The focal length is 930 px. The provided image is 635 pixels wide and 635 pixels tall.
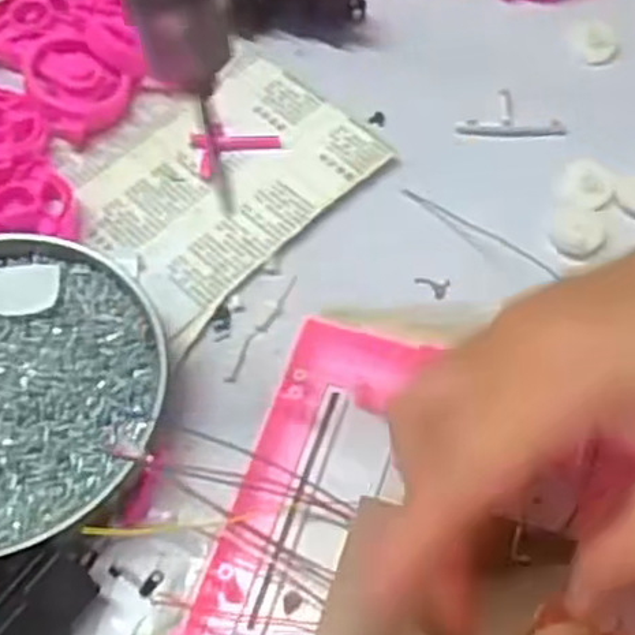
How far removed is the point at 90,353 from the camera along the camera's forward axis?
36.9cm

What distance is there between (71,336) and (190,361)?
48 millimetres

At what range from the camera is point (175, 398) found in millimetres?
375

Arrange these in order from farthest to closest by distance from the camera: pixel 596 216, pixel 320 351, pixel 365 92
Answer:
pixel 365 92 → pixel 596 216 → pixel 320 351

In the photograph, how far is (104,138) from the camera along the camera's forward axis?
43.9cm

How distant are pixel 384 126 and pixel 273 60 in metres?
0.07

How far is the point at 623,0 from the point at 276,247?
233mm

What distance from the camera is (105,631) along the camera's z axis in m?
0.33

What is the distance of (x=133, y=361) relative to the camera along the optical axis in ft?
1.21

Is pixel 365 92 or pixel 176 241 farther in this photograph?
pixel 365 92

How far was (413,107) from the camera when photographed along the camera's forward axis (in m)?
0.45

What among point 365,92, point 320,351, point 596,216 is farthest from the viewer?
point 365,92

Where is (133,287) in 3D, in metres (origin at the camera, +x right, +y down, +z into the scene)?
(-0.074, -0.011, 0.379)

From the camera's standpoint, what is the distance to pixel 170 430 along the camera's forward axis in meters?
0.37

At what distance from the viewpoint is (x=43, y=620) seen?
0.31 m

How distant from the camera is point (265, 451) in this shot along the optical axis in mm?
329

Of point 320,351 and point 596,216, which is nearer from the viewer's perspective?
point 320,351

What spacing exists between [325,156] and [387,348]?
5.15 inches

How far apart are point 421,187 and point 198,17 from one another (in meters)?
0.23

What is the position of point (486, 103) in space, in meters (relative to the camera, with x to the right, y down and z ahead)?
(0.081, -0.101, 0.448)

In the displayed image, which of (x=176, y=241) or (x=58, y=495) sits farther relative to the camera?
(x=176, y=241)

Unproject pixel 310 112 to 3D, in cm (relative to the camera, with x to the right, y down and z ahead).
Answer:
(-0.3, -9.5, 44.4)

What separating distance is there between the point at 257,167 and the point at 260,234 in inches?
1.47
